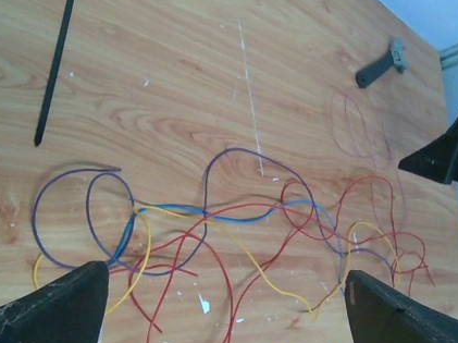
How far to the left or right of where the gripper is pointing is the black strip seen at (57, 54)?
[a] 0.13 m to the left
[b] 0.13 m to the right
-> a
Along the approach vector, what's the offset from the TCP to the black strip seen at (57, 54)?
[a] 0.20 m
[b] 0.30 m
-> a
